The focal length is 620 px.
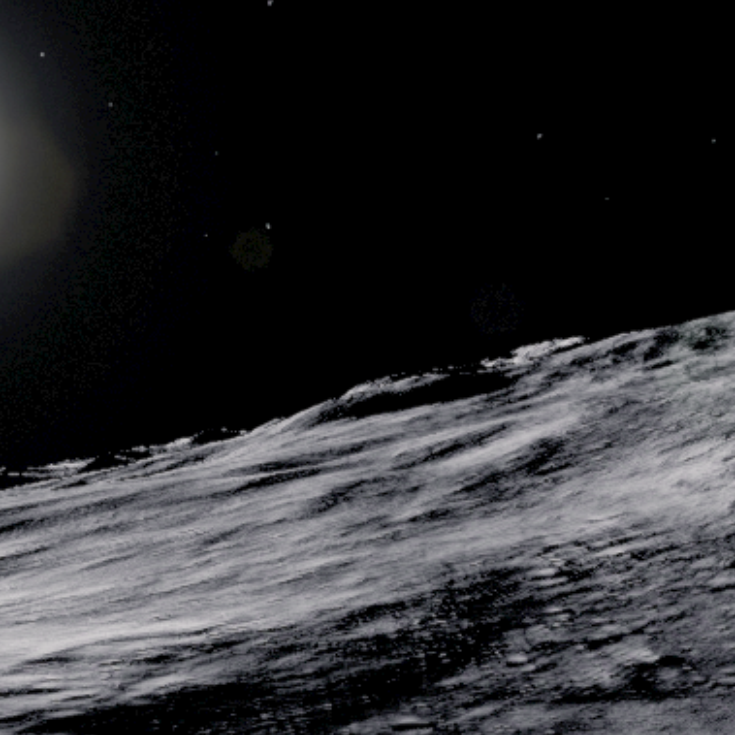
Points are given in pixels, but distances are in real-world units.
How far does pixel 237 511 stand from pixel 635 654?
1767 inches

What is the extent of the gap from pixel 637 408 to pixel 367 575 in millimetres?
49635

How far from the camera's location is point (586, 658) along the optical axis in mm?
18656

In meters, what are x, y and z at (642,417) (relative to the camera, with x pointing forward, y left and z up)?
(62.52, -26.84, -4.54)

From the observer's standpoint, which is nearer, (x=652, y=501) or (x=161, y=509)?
(x=652, y=501)

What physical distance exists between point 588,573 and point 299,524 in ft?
82.5

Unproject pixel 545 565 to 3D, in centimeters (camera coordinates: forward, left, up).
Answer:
(2759, -742, -803)

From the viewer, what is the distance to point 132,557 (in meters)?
45.2

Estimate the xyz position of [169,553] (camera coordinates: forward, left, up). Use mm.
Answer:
(44070, 13417, -12254)

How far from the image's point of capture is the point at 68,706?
1671cm

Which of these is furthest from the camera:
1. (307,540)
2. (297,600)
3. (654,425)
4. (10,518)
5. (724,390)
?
(10,518)

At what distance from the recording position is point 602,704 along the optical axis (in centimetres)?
1611

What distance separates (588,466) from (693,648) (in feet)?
106

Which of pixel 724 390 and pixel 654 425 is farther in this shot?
pixel 724 390

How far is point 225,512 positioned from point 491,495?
83.1ft

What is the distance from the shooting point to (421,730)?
1545 centimetres

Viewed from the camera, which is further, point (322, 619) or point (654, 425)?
point (654, 425)

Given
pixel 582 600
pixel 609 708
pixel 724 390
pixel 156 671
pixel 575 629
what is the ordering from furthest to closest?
pixel 724 390
pixel 582 600
pixel 575 629
pixel 156 671
pixel 609 708

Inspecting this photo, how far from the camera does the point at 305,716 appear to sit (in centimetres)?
1616

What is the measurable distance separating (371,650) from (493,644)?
3.68 meters

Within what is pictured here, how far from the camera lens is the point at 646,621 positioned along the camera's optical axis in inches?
811

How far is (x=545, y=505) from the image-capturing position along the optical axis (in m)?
40.2

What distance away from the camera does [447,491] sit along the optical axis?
5094cm
